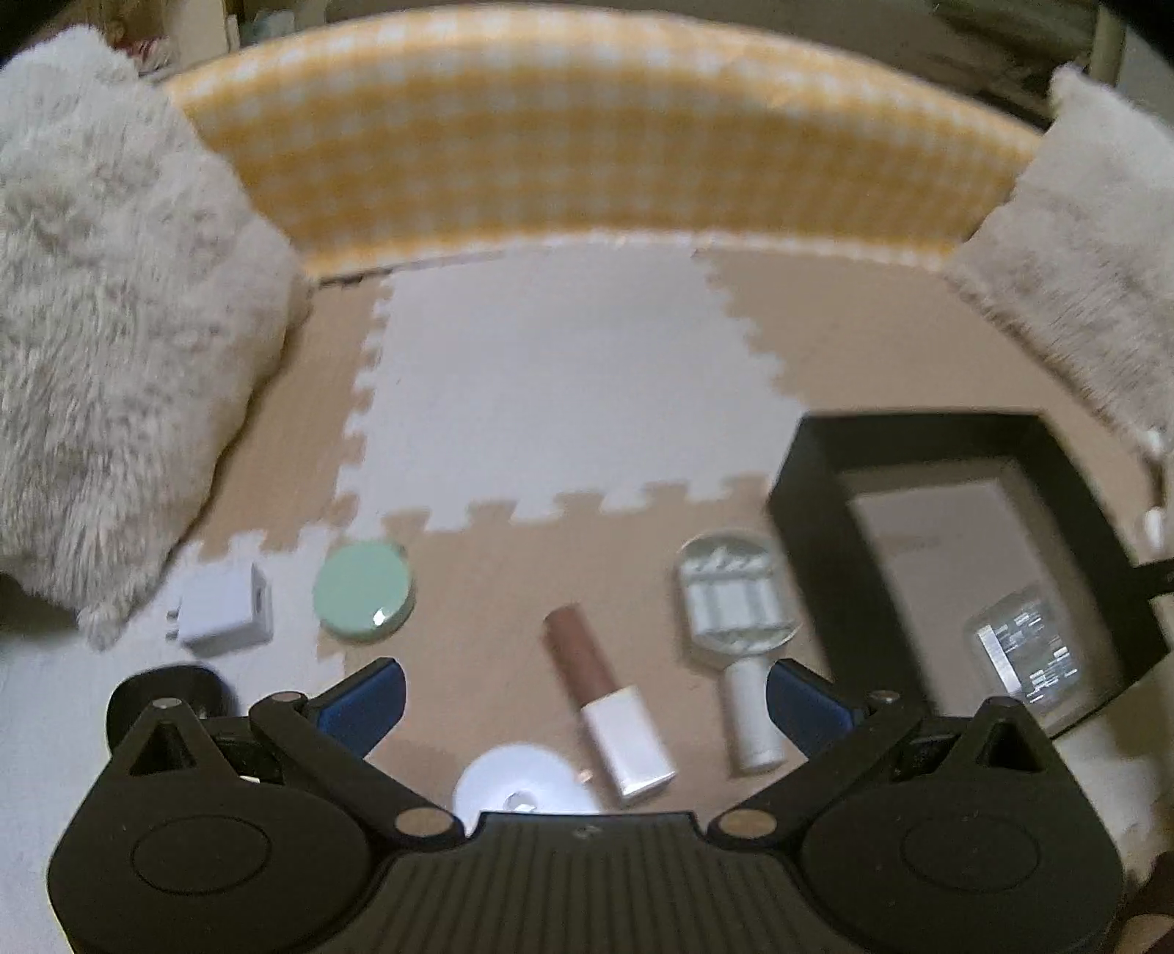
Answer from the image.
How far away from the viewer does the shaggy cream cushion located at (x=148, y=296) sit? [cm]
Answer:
~21.1 centimeters
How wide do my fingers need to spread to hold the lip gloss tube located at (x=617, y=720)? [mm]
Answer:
~22 millimeters
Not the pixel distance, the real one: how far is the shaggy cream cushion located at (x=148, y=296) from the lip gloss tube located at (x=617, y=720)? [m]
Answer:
~0.327 meters
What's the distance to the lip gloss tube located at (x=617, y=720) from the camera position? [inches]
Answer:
~7.7 inches
